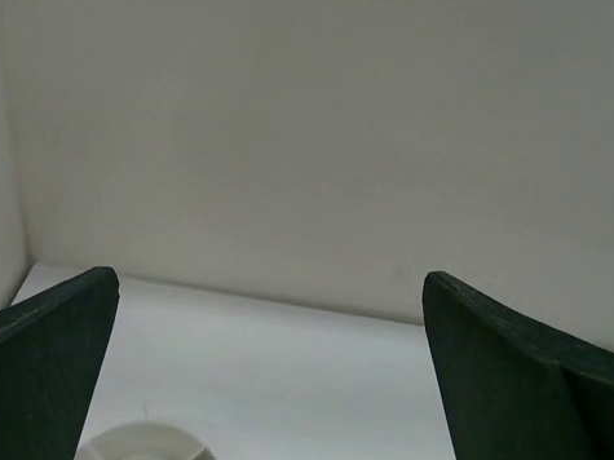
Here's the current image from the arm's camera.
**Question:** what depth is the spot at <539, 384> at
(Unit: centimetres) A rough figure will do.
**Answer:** The depth is 8cm.

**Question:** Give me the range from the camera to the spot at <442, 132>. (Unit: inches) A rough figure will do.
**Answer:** 22in from the camera.

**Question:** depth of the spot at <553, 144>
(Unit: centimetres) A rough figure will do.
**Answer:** The spot at <553, 144> sits about 56cm away.

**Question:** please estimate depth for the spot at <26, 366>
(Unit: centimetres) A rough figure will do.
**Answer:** I'd say 10cm.

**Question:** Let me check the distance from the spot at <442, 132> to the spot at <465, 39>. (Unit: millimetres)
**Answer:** I'd say 103mm.

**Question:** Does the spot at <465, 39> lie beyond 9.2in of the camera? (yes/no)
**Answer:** Yes.

